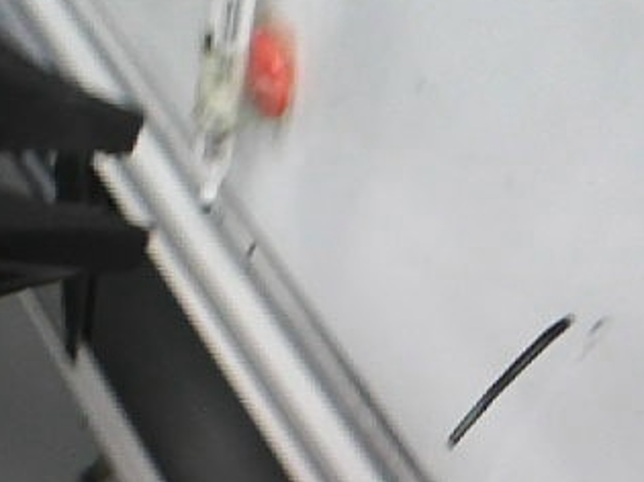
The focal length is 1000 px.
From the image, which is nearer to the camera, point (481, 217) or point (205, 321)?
point (481, 217)

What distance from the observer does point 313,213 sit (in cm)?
35.1

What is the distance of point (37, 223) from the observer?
1.040ft

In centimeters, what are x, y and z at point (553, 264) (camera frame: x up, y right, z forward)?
(-0.6, 5.8, 25.4)

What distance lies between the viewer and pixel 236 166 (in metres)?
0.391

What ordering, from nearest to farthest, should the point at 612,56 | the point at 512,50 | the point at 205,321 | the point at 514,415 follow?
the point at 612,56 < the point at 512,50 < the point at 514,415 < the point at 205,321

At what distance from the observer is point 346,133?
314 mm

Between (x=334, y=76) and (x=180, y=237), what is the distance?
0.176 m

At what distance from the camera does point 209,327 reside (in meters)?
0.487

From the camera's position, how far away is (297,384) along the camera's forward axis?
41.9 cm

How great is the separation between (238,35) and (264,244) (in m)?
0.102

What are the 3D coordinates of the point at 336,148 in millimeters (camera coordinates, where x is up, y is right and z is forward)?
(30, 4, 322)

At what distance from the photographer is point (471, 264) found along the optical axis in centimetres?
28.4

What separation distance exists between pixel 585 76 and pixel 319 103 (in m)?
0.113

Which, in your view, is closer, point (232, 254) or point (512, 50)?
point (512, 50)

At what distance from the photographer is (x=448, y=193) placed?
0.918 feet

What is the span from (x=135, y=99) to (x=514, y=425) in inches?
9.37

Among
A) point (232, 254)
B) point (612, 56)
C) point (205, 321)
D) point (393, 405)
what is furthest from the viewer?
point (205, 321)

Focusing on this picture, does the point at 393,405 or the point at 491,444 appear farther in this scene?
the point at 393,405

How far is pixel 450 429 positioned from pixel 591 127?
13.1cm

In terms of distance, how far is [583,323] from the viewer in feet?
0.828

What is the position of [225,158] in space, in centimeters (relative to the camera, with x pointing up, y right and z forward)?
(3.0, -3.5, 36.1)

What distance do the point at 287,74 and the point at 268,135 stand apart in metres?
0.037
